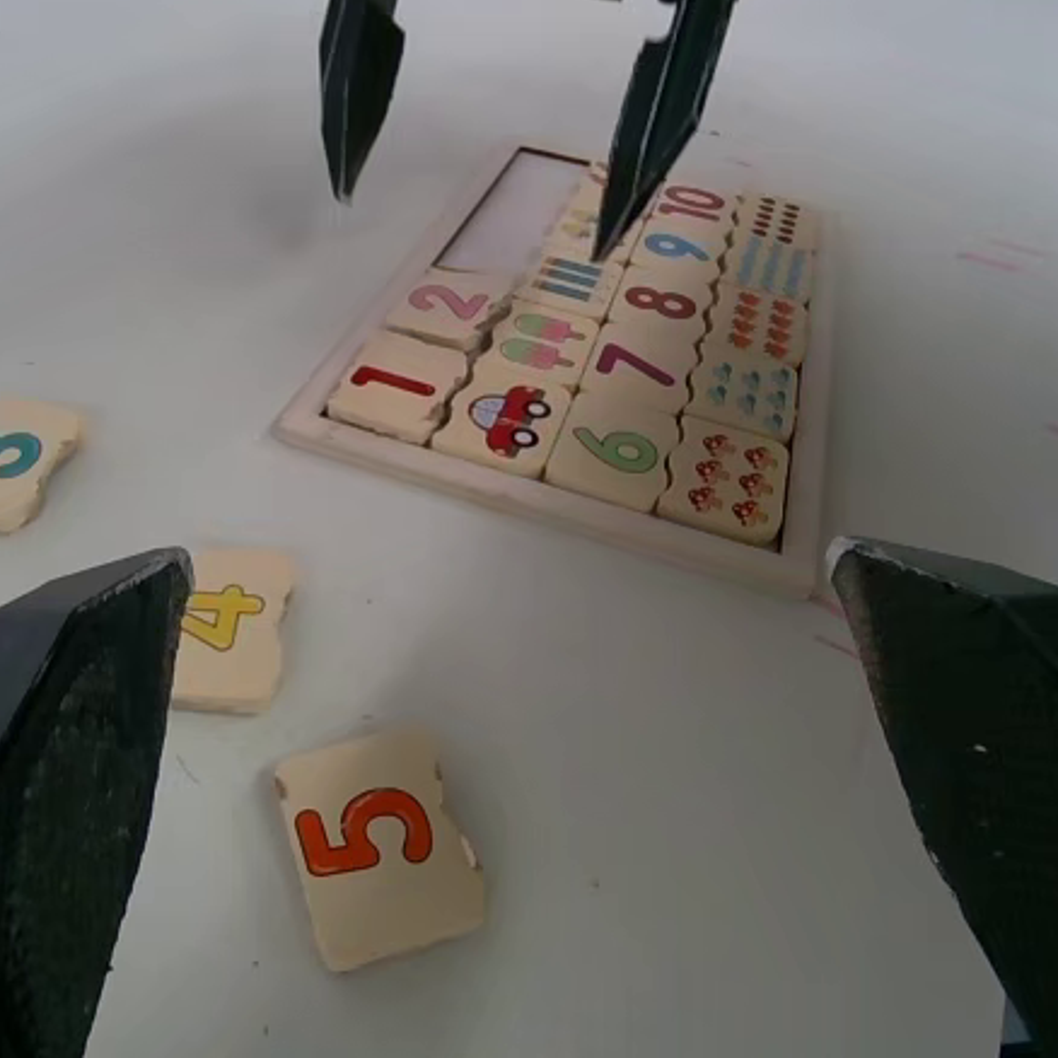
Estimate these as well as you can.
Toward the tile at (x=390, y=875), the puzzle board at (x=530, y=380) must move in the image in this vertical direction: down.
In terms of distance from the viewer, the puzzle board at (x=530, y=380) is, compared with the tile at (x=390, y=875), farther.
